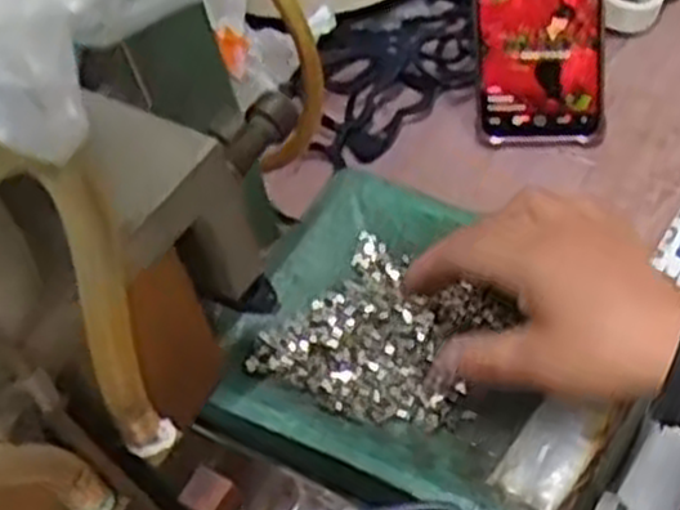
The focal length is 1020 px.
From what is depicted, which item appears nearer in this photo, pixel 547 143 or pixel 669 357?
pixel 669 357

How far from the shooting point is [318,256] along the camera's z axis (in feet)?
1.694

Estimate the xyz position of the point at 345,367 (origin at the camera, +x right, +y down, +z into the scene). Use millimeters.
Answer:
(3, 52, 477)

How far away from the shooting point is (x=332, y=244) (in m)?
0.523

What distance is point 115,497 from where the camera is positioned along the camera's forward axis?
0.743ft

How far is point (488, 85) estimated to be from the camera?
0.623m

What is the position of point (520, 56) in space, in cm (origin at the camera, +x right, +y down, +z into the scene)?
(10.8, -11.9, 60.9)

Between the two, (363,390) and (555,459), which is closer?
(555,459)

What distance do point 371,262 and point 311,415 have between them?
0.097 m

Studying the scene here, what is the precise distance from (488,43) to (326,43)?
5.24 inches

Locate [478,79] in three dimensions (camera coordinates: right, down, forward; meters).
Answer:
(0.087, -0.110, 0.637)

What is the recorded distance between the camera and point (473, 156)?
64.1 cm

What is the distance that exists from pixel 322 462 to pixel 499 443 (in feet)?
0.256

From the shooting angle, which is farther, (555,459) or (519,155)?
(519,155)

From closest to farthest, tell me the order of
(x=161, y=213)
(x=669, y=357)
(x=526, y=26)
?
1. (x=161, y=213)
2. (x=669, y=357)
3. (x=526, y=26)

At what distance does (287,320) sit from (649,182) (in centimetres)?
24.9

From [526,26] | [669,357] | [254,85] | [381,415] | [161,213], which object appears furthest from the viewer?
[254,85]

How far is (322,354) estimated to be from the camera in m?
0.485

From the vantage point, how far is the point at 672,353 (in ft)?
1.262

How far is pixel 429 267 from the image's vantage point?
0.439 m

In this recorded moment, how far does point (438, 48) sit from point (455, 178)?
0.104 meters

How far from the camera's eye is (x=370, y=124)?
0.666 metres

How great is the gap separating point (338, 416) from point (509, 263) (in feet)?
0.355
